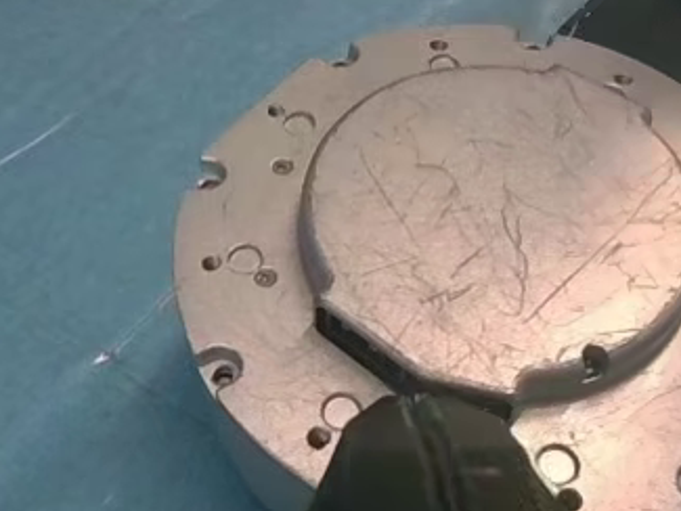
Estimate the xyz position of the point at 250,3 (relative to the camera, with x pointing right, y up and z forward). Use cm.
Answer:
(-2.3, 6.5, 22.3)

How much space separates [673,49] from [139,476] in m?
0.132

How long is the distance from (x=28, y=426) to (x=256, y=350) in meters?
0.056

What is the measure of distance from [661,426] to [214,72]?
14.0 centimetres

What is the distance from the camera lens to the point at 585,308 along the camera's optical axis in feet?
0.359

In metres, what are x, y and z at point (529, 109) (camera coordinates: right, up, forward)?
(0.029, 0.022, 0.131)

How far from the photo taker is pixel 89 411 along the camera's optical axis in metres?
0.145

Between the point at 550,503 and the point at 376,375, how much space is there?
4.0 cm

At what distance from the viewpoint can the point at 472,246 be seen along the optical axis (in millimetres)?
115

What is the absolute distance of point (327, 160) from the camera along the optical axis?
125 millimetres

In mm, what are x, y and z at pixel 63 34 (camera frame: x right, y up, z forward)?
(-70, 56, 215)

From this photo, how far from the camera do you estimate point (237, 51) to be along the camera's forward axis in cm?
21.1

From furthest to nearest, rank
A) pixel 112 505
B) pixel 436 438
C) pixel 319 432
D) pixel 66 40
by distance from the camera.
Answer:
pixel 66 40, pixel 112 505, pixel 319 432, pixel 436 438

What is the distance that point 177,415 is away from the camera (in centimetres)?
14.4

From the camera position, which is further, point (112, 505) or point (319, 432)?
point (112, 505)

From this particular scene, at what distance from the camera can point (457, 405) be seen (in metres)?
0.091

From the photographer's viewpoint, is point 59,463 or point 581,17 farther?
point 581,17

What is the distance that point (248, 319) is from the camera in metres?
0.116

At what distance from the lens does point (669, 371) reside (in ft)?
0.363

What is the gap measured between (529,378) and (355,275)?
27mm

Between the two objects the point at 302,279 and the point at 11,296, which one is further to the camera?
the point at 11,296

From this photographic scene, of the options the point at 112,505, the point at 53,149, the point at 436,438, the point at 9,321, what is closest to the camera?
the point at 436,438

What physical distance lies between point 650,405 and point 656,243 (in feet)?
0.075
